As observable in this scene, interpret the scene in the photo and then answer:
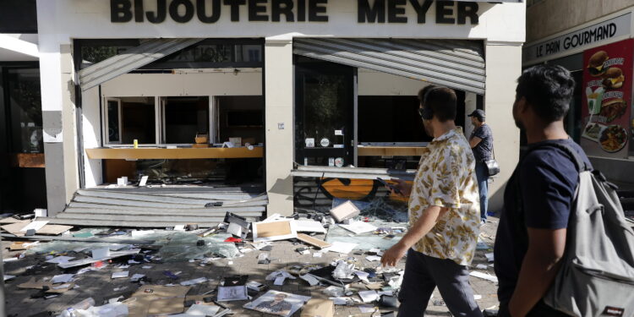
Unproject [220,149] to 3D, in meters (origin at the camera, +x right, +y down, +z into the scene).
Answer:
(-2.02, -0.19, 9.23)

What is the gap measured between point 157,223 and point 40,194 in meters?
3.46

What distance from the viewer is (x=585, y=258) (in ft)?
5.36

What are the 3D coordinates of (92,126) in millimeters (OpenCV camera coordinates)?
(-4790, -686, 9461)

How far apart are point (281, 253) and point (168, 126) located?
6359 millimetres

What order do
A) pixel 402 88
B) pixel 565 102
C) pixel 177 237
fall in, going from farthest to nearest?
pixel 402 88, pixel 177 237, pixel 565 102

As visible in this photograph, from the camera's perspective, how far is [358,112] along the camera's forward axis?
1180cm

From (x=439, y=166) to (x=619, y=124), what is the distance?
355 inches

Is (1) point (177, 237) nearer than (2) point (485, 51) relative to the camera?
Yes

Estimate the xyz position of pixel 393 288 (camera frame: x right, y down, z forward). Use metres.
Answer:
(0.84, 1.44, 4.89)

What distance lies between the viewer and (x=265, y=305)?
446 centimetres

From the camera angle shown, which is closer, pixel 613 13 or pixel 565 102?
pixel 565 102

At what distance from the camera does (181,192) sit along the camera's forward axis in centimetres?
893

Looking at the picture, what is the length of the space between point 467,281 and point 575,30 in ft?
34.1

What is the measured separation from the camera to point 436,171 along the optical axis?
2.84 m

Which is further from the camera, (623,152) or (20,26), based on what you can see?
(623,152)

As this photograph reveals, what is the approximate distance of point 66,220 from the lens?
317 inches

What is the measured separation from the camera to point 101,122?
394 inches

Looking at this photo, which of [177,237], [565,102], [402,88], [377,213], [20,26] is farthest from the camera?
[402,88]

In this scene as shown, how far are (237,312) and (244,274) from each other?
1.13 metres

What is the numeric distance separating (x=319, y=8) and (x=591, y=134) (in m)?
7.30

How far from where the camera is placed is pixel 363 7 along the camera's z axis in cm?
841

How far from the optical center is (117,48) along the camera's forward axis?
888 cm
